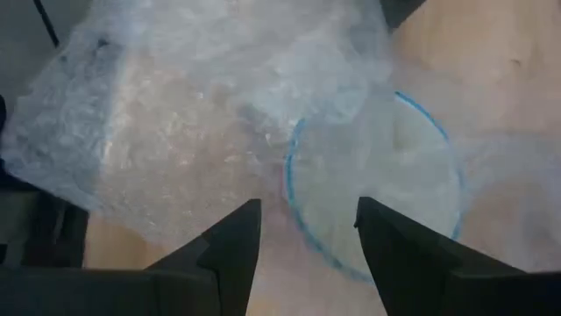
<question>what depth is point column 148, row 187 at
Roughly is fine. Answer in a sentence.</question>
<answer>Point column 148, row 187 has a depth from the camera of 0.20 m.</answer>
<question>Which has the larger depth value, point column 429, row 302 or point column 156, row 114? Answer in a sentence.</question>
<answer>Seen from the camera, of point column 429, row 302 and point column 156, row 114 the further one is point column 156, row 114.</answer>
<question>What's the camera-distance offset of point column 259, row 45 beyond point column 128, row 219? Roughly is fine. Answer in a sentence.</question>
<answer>The depth offset of point column 259, row 45 relative to point column 128, row 219 is 0.05 m.</answer>
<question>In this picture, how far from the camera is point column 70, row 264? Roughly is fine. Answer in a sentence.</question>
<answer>The picture puts point column 70, row 264 at a depth of 0.17 m.</answer>
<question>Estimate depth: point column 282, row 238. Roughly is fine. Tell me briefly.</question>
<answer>Point column 282, row 238 sits 0.22 m from the camera.</answer>
